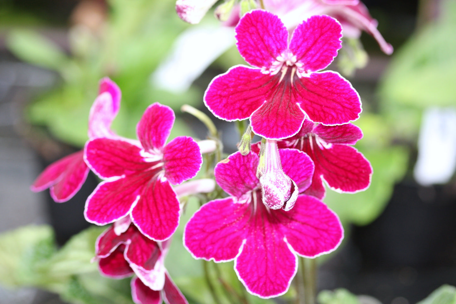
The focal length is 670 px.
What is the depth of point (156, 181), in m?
0.187
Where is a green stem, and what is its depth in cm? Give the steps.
Position in the image: (201, 118)
Edges: (184, 104), (217, 132)
Size in the image = √((217 - 184)² + (132 - 104)²) = 43 px
Real size ≈ 1.3 cm
Depth = focal length × real size / size in the image = 670 × 1.3 / 43 = 20.3 cm
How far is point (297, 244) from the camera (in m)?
0.185
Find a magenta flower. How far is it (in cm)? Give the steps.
Position in the image: (262, 225)
Edges: (188, 224), (341, 227)
Size in the image = √((341 - 188)² + (227 - 224)²) = 153 px
Real size ≈ 4.2 cm
Depth = focal length × real size / size in the image = 670 × 4.2 / 153 = 18.4 cm
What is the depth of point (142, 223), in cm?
18.0
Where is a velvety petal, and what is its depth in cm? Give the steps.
Position in the image: (266, 256)
Edges: (262, 204), (267, 297)
Size in the image = √((267 - 262)² + (297 - 204)²) = 93 px
Real size ≈ 2.5 cm
Depth = focal length × real size / size in the image = 670 × 2.5 / 93 = 18.0 cm
